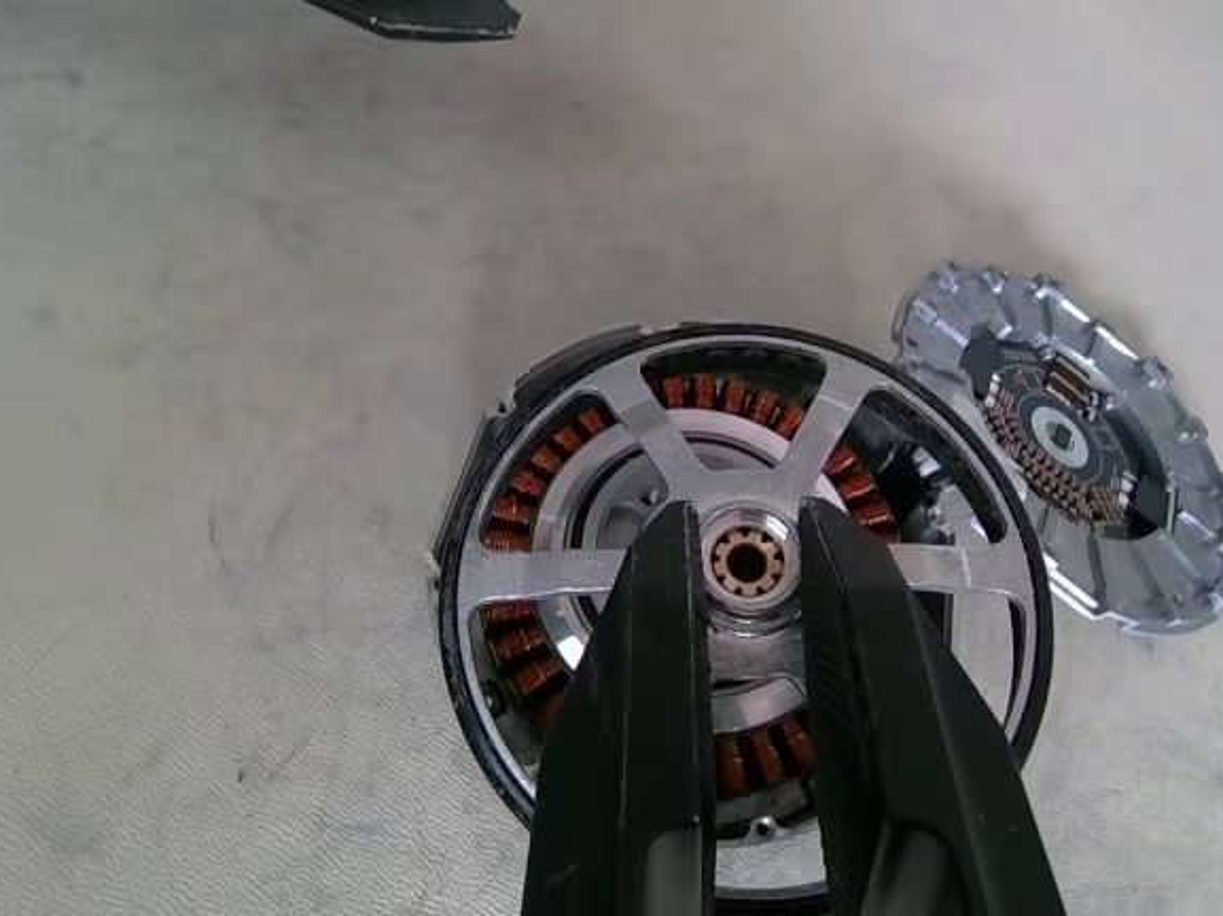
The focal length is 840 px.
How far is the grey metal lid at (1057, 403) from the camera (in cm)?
17.1
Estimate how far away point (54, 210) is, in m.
0.179
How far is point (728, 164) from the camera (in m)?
0.222
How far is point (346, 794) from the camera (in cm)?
14.0
